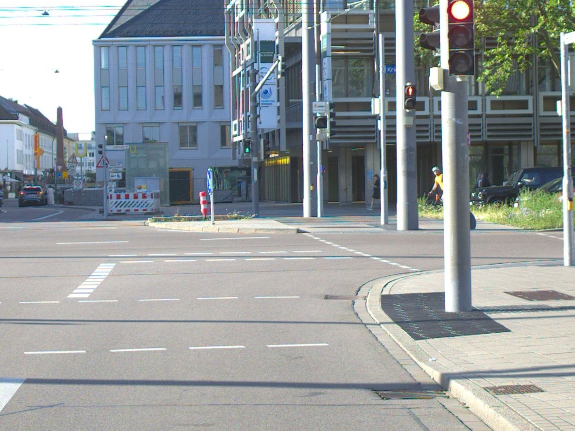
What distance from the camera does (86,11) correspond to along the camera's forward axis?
3826cm

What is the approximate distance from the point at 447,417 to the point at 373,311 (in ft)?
23.1

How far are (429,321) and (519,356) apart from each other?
327 centimetres

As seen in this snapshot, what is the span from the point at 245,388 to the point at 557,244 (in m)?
20.3

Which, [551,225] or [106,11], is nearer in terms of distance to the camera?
[551,225]

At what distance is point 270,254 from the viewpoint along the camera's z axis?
27.4m

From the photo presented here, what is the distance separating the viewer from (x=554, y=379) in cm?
1072

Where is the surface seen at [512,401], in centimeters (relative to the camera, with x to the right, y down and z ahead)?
(141, 116, 958)

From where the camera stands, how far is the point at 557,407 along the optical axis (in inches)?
366

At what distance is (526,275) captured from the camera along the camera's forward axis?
21.6 meters

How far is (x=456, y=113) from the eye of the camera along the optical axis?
70.8 metres

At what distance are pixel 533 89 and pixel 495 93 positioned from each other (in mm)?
6380

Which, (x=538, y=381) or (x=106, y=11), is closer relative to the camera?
(x=538, y=381)

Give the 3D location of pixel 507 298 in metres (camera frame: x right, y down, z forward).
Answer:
(2.59, 0.97, 17.91)

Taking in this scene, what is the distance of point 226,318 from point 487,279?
6.11 m

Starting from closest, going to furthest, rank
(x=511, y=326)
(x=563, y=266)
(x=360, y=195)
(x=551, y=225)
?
(x=511, y=326)
(x=563, y=266)
(x=551, y=225)
(x=360, y=195)

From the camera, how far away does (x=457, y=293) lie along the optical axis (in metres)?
18.7

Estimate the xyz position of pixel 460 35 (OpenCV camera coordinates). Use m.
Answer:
(7.15, -7.39, 62.70)

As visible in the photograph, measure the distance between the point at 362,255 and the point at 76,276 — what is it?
6.17 m

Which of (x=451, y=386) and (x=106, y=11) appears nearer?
(x=451, y=386)

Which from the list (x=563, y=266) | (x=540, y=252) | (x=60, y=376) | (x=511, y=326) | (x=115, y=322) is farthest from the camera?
(x=540, y=252)

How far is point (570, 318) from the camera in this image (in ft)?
49.9

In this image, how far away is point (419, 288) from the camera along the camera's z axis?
63.8 feet
